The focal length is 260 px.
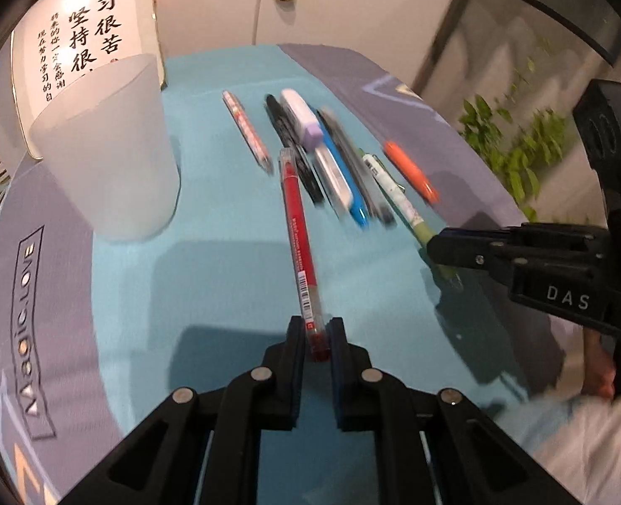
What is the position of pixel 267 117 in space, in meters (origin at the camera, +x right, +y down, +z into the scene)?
(-0.041, -0.127, 0.215)

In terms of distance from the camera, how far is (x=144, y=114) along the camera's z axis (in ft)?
0.289

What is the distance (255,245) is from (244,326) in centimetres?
4.9

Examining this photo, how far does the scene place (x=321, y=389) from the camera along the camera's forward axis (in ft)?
0.376

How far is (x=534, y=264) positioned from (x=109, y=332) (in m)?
0.205

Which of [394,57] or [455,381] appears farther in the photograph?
[394,57]

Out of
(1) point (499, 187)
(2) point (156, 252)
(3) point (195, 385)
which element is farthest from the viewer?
(1) point (499, 187)

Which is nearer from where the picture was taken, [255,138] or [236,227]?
[236,227]

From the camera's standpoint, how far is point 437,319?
0.470 ft

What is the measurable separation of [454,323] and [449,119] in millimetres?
862

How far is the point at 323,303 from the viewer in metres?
0.138

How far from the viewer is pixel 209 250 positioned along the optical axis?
0.143 m

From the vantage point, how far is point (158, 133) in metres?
0.110

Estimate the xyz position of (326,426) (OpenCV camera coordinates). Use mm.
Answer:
(7, 85, 105)

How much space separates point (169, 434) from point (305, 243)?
0.118 metres

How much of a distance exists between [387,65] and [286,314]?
82.3 cm

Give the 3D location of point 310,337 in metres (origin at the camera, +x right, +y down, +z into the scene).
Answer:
(0.000, 0.042, 0.123)

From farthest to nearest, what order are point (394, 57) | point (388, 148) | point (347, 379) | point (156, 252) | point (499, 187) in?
point (394, 57)
point (499, 187)
point (388, 148)
point (156, 252)
point (347, 379)

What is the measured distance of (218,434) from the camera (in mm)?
48

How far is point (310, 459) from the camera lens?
95 millimetres

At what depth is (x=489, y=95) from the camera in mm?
508

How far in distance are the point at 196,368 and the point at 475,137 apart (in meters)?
0.582

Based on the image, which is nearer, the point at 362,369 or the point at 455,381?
the point at 362,369
